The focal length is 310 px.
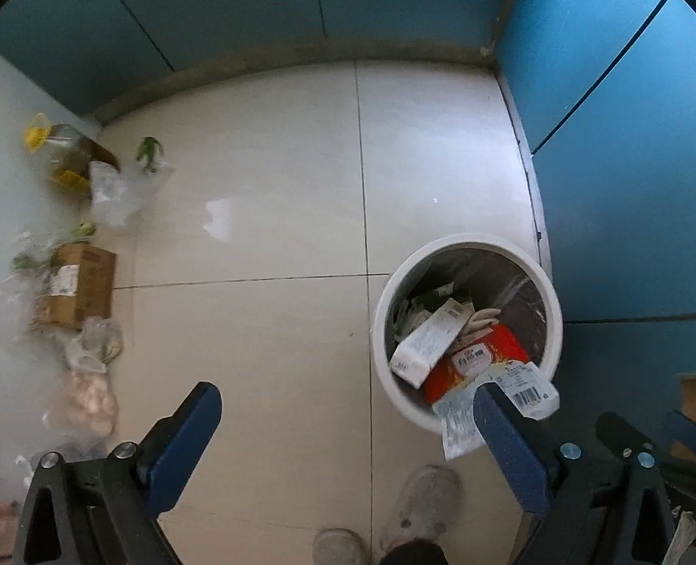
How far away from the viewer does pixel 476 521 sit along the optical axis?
0.52 meters

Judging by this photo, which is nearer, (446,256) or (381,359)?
(381,359)

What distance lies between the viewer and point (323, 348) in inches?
23.28

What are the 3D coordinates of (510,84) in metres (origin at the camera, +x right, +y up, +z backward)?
(0.361, 0.443, -0.512)

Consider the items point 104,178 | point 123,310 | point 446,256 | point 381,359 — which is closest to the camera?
point 381,359

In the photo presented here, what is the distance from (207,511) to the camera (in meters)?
0.55

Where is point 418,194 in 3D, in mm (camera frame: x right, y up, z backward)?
(149, 186, -620)

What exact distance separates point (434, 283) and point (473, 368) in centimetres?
14.9

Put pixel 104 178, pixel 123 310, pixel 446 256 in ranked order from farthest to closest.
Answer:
1. pixel 123 310
2. pixel 104 178
3. pixel 446 256

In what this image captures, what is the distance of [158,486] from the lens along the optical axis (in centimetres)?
5.8

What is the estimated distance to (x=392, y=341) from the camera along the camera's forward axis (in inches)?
14.71

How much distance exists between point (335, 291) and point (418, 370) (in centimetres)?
30.3

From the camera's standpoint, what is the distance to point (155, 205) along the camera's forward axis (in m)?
0.66

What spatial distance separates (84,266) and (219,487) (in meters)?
0.61

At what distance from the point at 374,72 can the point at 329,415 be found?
2.694ft

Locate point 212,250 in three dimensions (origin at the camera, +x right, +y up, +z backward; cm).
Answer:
(-29.6, 7.3, -63.0)

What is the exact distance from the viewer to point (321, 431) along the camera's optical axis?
1.873ft

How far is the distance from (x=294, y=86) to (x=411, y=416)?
0.78 meters

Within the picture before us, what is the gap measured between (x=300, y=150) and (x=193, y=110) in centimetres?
37.4

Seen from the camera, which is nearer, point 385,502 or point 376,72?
point 385,502

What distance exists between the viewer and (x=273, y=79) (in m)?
0.68

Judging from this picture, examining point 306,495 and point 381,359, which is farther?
point 306,495

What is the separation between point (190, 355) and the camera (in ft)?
1.98
